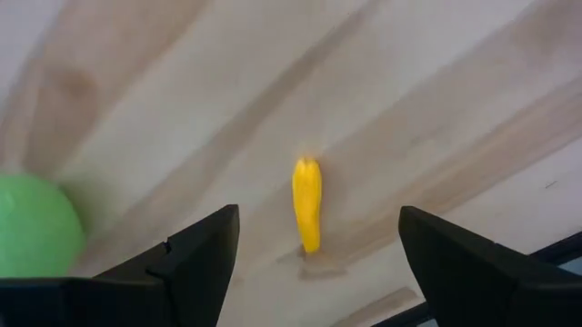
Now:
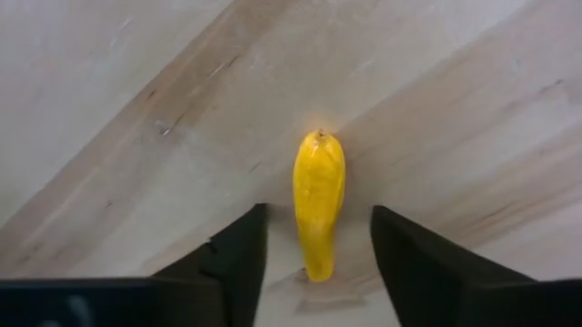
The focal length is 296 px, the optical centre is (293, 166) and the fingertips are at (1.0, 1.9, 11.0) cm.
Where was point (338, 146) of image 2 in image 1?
[316, 166]
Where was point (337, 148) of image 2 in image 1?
[315, 167]
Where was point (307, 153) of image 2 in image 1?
[299, 170]
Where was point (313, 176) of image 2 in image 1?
[303, 184]
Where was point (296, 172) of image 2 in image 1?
[294, 181]
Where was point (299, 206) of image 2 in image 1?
[296, 202]
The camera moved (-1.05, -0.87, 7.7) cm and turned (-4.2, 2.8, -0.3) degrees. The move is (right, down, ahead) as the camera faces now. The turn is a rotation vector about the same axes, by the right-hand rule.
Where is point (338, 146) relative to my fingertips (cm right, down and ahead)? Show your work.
Match in image 1: (316, 166)
Lens distortion: small
Corrected for the turn = (316, 166) rotated by (4.2, -2.8, 0.3) degrees = (302, 144)
Disparity in x = 302 - 338 = -36 px
Pixels from centre = 302 - 293 = 9 px
Depth = (focal length * move right - pixels from centre * move ahead) / disparity = (296 * (-1.05) - 9 * 7.7) / (-36) = (-310.8 - 69.3) / (-36) = -380.1 / (-36) = 10.6 cm
Right of the camera = (x - centre x) * depth / focal length = (338 - 293) * 10.6 / 296 = 1.6 cm
Down from the camera = (y - centre y) * depth / focal length = (146 - 166) * 10.6 / 296 = -0.7 cm
From the fingertips = (right, down, depth) - fingertips = (1.6, -0.7, 10.6) - (1.0, 1.9, 11.0) = (0.6, -2.6, -0.4) cm
Between the fingers? no
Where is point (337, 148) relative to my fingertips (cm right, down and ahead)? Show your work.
Match in image 1: (315, 167)
Lens distortion: small
Corrected for the turn = (315, 167) rotated by (4.2, -2.8, 0.3) degrees = (301, 145)
Disparity in x = 301 - 337 = -36 px
Pixels from centre = 301 - 293 = 8 px
Depth = (focal length * move right - pixels from centre * move ahead) / disparity = (296 * (-1.05) - 8 * 7.7) / (-36) = (-310.8 - 61.6) / (-36) = -372.4 / (-36) = 10.3 cm
Right of the camera = (x - centre x) * depth / focal length = (337 - 293) * 10.3 / 296 = 1.5 cm
Down from the camera = (y - centre y) * depth / focal length = (148 - 166) * 10.3 / 296 = -0.6 cm
From the fingertips = (right, down, depth) - fingertips = (1.5, -0.6, 10.3) - (1.0, 1.9, 11.0) = (0.5, -2.5, -0.7) cm
Between the fingers? no
